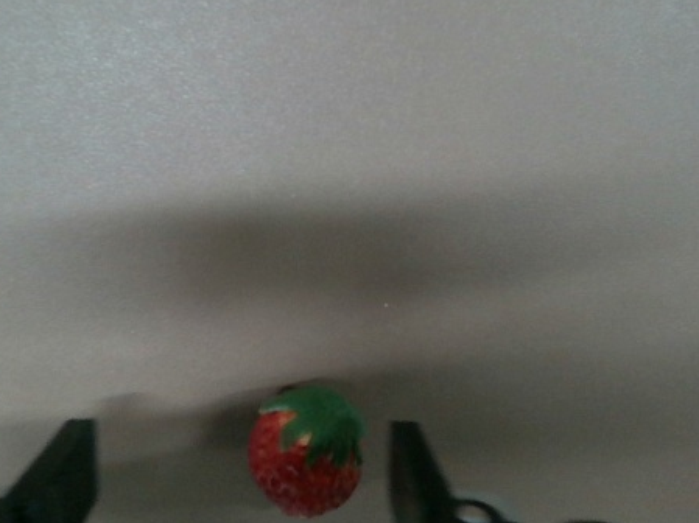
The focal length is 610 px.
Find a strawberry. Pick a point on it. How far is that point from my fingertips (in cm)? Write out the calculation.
Where the fingertips would meet: at (242, 443), depth: about 16.4 cm
Strawberry: at (304, 458), depth: about 14.9 cm
Forward = object depth - fingertip depth = 14.9 - 16.4 = -1.5 cm
Right of the fingertips: about 1.6 cm
Down from the fingertips: about -0.2 cm
Distance = sqrt(forward^2 + right^2 + down^2) = sqrt((-1.5)^2 + 1.6^2 + (-0.2)^2) = 2.2 cm
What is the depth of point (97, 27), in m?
0.158
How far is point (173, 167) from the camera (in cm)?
16.2
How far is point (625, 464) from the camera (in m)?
0.180
